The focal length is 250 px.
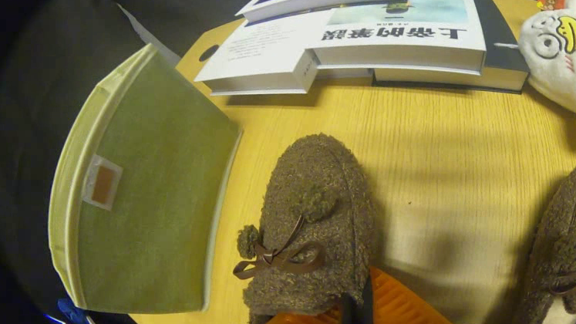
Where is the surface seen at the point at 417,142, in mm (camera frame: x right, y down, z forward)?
(115, -21, 204)

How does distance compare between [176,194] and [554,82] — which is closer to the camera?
[554,82]

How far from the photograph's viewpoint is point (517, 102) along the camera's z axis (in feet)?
0.539

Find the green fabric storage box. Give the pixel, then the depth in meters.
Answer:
[147,192], 0.204 meters

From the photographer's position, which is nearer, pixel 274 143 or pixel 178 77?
pixel 178 77

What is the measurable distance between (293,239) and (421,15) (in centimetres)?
24.2

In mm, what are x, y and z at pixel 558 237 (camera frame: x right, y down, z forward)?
(158, 54, 78)

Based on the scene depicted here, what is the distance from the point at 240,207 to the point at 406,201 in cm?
17.3

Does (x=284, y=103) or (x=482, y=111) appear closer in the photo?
(x=482, y=111)

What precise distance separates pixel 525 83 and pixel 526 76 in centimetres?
2.4

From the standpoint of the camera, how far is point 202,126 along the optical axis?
0.262 metres

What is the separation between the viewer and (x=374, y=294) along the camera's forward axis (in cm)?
9.8

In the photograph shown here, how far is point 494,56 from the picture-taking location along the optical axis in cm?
15.5

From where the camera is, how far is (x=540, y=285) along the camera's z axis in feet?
0.243

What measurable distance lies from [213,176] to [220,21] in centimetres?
61.2

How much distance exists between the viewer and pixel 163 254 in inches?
8.38

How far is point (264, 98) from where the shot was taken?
329mm

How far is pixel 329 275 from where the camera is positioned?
105mm
